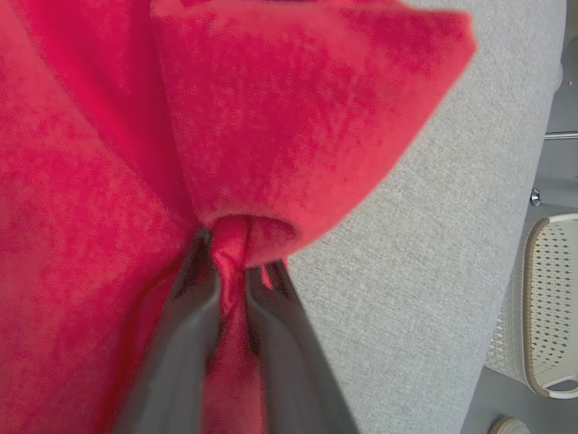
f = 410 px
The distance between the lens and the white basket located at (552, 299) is 91.9 cm.
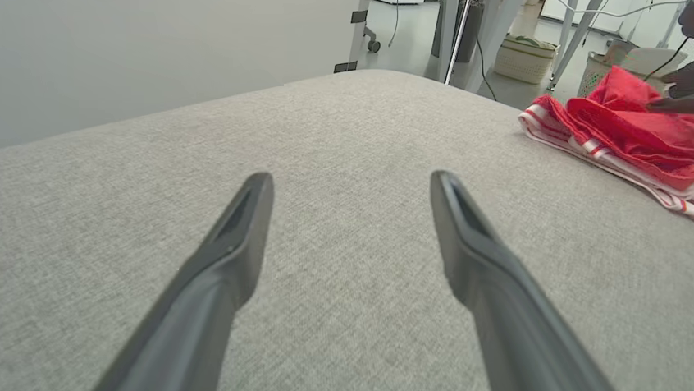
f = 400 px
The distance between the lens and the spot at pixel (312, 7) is 62.5 cm.
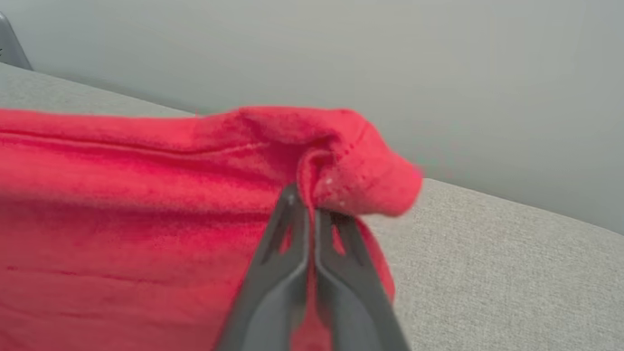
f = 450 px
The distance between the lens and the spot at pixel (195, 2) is 61.1 cm.
